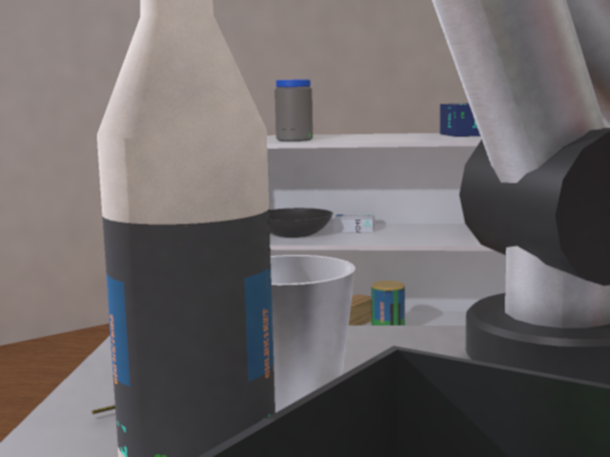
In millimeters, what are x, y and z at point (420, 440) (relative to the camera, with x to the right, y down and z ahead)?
(58, 106, 409)

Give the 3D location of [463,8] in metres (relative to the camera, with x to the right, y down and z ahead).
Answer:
(0.101, -0.140, 0.520)

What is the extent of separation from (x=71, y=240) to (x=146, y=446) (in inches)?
121.69

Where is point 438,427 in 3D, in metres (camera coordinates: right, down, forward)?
(0.065, 0.097, 0.402)

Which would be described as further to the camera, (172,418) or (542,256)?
(542,256)

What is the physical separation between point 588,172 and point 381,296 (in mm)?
1263

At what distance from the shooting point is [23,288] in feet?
10.610

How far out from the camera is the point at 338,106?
4.077 m

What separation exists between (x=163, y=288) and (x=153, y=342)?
2.4 centimetres

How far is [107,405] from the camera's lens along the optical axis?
21.32 inches

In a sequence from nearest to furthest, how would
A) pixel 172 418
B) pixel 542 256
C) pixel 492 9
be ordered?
pixel 172 418 → pixel 492 9 → pixel 542 256

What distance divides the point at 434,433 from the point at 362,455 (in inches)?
1.58

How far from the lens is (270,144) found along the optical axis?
66.64 inches

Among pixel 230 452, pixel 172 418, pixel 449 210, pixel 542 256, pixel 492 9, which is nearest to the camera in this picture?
pixel 230 452

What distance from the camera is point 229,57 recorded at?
36.0 cm

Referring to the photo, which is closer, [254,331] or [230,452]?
[230,452]

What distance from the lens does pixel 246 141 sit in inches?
13.80

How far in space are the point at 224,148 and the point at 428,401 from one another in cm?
16.3

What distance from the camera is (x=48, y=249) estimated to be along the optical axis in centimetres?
327.5

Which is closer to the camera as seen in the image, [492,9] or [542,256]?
[492,9]

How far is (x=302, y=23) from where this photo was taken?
388.1 cm

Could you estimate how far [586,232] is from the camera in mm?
533

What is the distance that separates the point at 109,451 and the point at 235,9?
3372 mm
